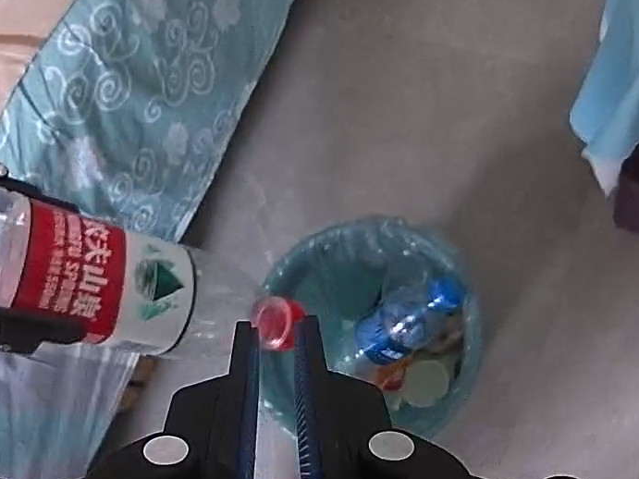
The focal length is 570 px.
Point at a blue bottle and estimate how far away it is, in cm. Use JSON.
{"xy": [411, 316], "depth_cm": 53.9}
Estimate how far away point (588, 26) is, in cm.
78.2
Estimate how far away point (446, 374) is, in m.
0.629
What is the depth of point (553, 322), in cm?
69.0
